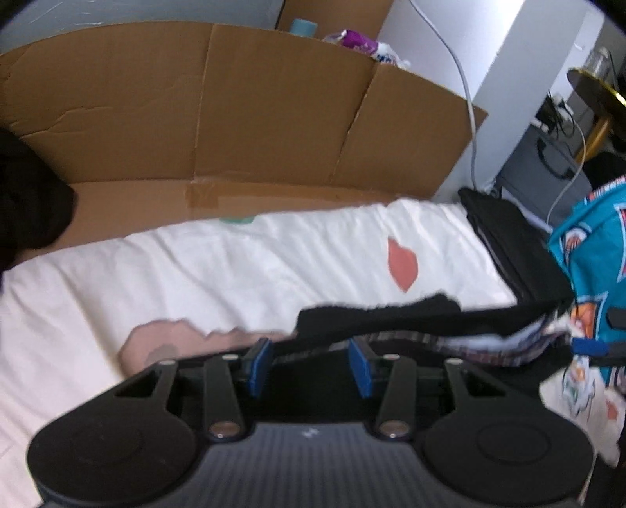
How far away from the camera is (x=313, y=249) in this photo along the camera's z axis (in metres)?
0.31

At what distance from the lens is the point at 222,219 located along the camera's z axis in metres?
0.30

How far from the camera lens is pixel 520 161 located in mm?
742

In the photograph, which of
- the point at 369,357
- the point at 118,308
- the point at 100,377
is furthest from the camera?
the point at 118,308

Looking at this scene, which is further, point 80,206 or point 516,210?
point 516,210

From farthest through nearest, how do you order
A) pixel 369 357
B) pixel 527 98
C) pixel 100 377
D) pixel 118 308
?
pixel 527 98 > pixel 118 308 > pixel 100 377 > pixel 369 357

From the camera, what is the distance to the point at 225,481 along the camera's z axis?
0.04 metres

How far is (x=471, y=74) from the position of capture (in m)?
0.35

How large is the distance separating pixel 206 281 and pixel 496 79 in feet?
1.79

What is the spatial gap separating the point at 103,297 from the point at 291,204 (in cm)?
26.8

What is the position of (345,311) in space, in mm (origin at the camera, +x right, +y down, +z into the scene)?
(27, 28, 220)

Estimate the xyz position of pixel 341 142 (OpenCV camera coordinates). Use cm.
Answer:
(4.6, -19.3, 38.5)

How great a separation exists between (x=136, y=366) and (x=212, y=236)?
0.15 m

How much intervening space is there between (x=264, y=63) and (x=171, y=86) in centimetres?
11.5

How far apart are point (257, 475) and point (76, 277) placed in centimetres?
24.5

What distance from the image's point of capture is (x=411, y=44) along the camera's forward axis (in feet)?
1.44

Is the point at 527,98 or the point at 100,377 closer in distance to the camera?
the point at 100,377

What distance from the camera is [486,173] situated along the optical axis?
20.58 inches

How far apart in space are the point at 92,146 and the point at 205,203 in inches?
7.37

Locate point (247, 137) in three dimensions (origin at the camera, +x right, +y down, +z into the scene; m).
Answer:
(-0.082, -0.182, 0.344)

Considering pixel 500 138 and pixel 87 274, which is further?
pixel 500 138

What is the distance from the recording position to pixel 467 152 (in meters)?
0.44

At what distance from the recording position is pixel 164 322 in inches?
8.19
